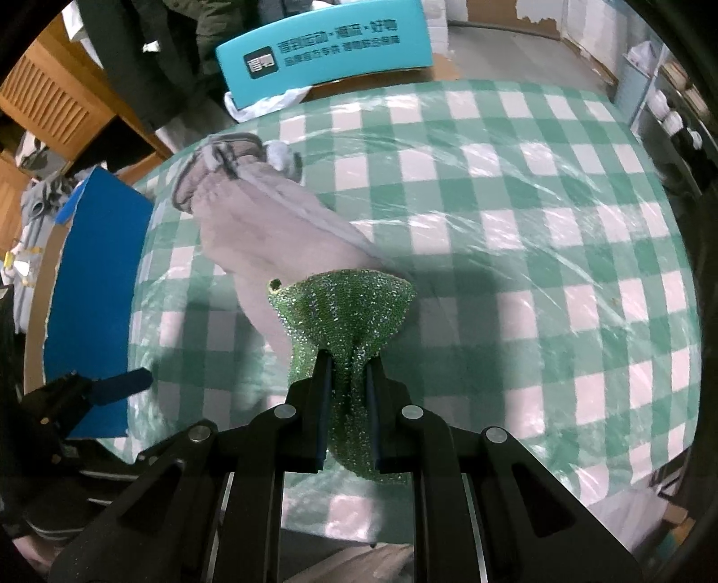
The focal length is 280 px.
Along the viewing direction, how far away is the spot at pixel (404, 157), in cm? Number only.
Answer: 22.7
Guess how far the spot at pixel (242, 189) is from the lens. I need it in cm. Number only.
Answer: 18.3
In this image, which is closer: the spot at pixel (211, 276) or the spot at pixel (126, 173)?
Answer: spot at pixel (211, 276)
From the spot at pixel (527, 276), how far is the spot at pixel (404, 157), in cm? Number only.
Answer: 14.7
Compare the spot at pixel (527, 276) with the spot at pixel (437, 194): which one is closer to the camera?
Answer: spot at pixel (527, 276)
Tell me how far into the scene the spot at pixel (275, 385) sits, measured from the camera. I need it in cm. Number only.
Answer: 19.8
How far off is the spot at pixel (126, 173) from the spot at pixel (275, 385), in cm? Number only.
Answer: 103.7
